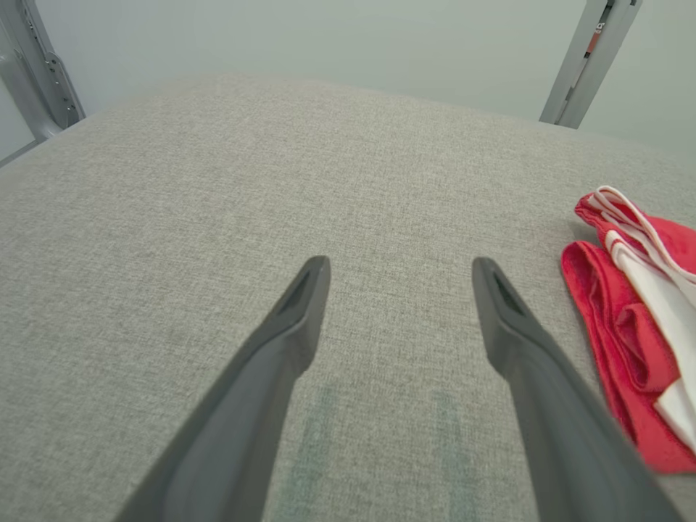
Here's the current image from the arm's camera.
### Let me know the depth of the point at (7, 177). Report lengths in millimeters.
247 mm

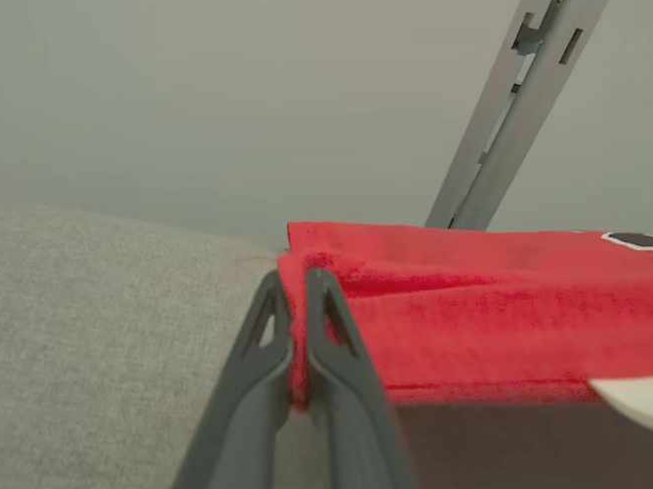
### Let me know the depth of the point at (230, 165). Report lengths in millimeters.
527 mm

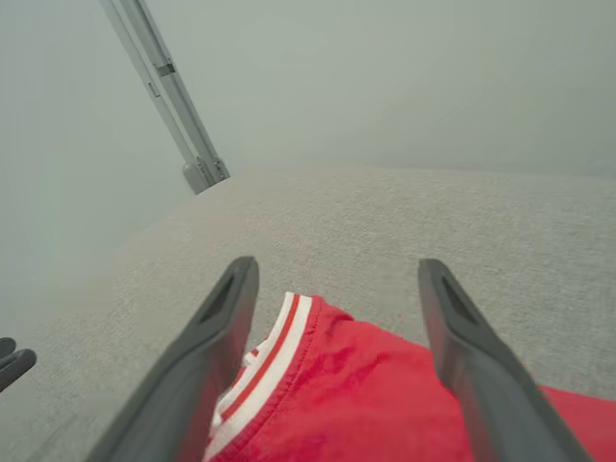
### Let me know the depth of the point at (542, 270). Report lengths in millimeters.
254 mm

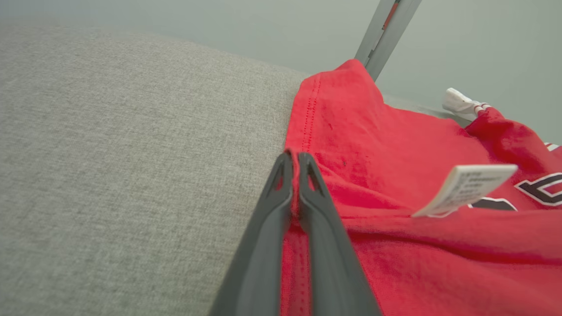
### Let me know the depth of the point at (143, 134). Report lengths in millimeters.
147 mm

